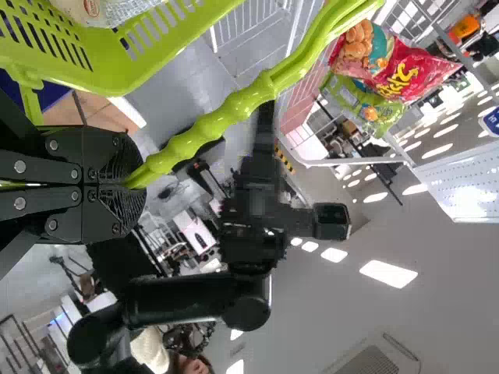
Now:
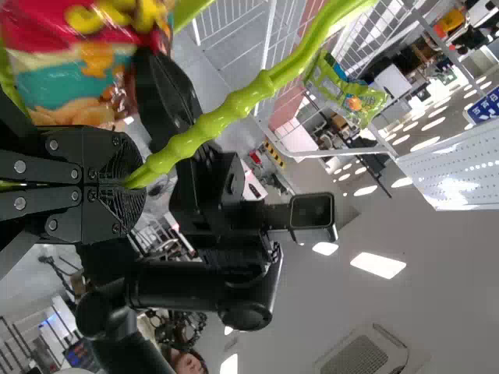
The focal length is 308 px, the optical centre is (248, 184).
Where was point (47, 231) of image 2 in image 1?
on the gripper
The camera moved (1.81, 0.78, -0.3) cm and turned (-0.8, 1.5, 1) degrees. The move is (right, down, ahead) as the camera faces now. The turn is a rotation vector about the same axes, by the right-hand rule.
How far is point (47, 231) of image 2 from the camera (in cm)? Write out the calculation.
Same point in image 1: it moves with the camera, so can't triangulate
Estimated depth ≈ 13.1 cm
